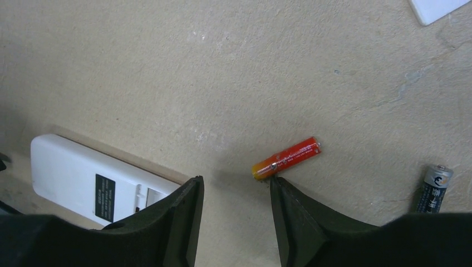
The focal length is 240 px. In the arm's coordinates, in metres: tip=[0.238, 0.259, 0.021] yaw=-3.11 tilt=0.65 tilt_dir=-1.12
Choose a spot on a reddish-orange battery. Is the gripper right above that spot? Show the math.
Reddish-orange battery: at (305, 149)
Where the gripper would land: (242, 173)
Gap right in the picture ~ 0.040 m
Gap up in the picture ~ 0.021 m
Picture right, in the arm's axes = (cos(yaw), sin(yaw)) = (cos(-3.11), sin(-3.11)) = (-1.000, -0.032)
Picture up, in the arm's axes = (-sin(yaw), cos(yaw)) = (0.032, -1.000)
Move = gap right * picture right + gap up * picture up = 0.040 * (-1.000, -0.032) + 0.021 * (0.032, -1.000) = (-0.039, -0.022) m
New position = tip + move = (0.238, 0.259) + (-0.039, -0.022) = (0.199, 0.237) m
Distance to move = sqrt((-0.039)**2 + (-0.022)**2) = 0.045 m
Lined up (within 0.02 m)? 0.045 >= 0.02, so no
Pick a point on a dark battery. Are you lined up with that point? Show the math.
Dark battery: at (438, 176)
Where the gripper would land: (242, 173)
Gap right in the picture ~ 0.104 m
Gap up in the picture ~ 0.013 m
Picture right, in the arm's axes = (cos(yaw), sin(yaw)) = (cos(-3.11), sin(-3.11)) = (-1.000, -0.032)
Picture up, in the arm's axes = (-sin(yaw), cos(yaw)) = (0.032, -1.000)
Move = gap right * picture right + gap up * picture up = 0.104 * (-1.000, -0.032) + 0.013 * (0.032, -1.000) = (-0.104, -0.016) m
New position = tip + move = (0.238, 0.259) + (-0.104, -0.016) = (0.134, 0.243) m
Distance to move = sqrt((-0.104)**2 + (-0.016)**2) = 0.105 m
Lined up (within 0.02 m)? 0.105 >= 0.02, so no
